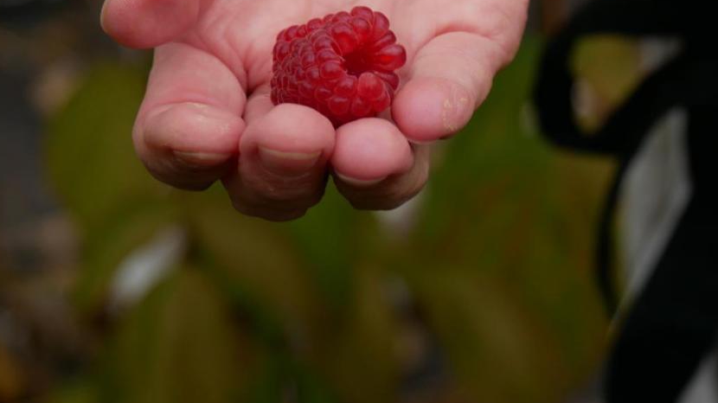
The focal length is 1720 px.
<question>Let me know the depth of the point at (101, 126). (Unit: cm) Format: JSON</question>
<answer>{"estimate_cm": 42.7}</answer>
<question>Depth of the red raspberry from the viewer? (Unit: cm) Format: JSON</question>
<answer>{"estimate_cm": 28.9}</answer>
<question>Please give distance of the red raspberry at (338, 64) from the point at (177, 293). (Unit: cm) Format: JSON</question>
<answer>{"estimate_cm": 14.0}</answer>
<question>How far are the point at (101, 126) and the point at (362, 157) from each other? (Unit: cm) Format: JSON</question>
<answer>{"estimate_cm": 17.8}</answer>
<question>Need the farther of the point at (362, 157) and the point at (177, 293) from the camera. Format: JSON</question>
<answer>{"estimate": "point at (177, 293)"}</answer>
